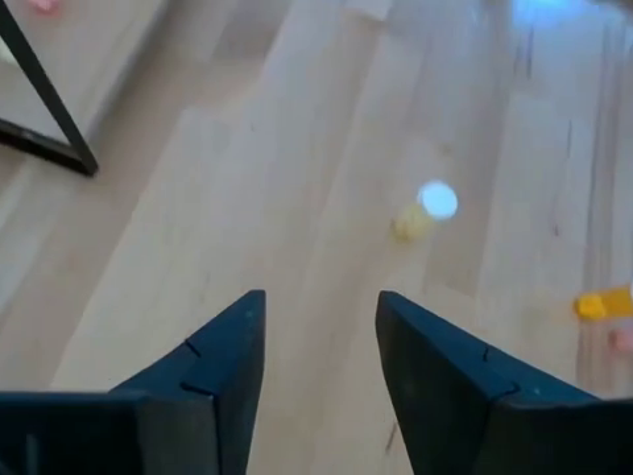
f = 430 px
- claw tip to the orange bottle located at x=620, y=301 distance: 0.334 metres
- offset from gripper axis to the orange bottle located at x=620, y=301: right: 0.251 metres and down: 0.100 metres
